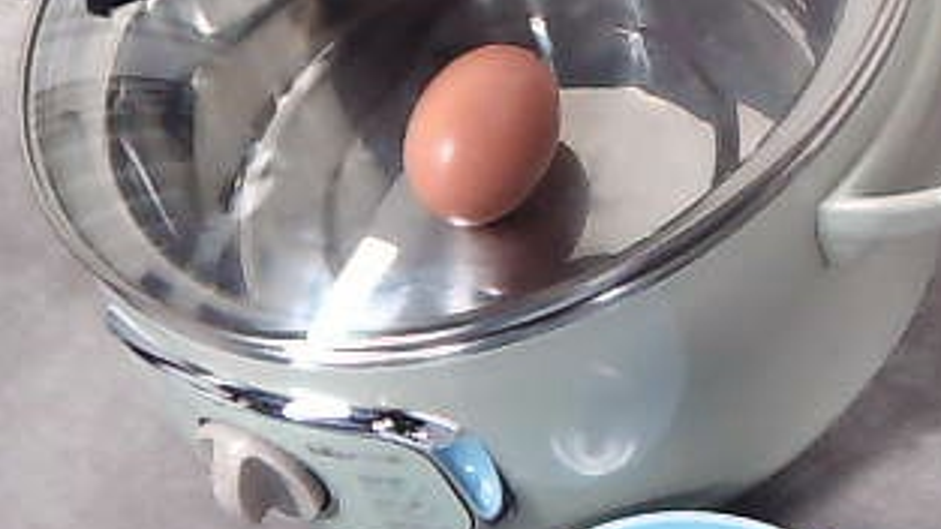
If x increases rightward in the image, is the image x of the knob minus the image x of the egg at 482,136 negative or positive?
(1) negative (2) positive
1
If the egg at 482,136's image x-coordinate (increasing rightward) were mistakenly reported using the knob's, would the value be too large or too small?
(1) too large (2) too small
2
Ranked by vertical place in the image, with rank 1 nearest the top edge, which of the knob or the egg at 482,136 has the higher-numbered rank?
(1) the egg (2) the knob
2
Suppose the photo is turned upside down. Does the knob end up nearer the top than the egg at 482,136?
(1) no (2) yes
2
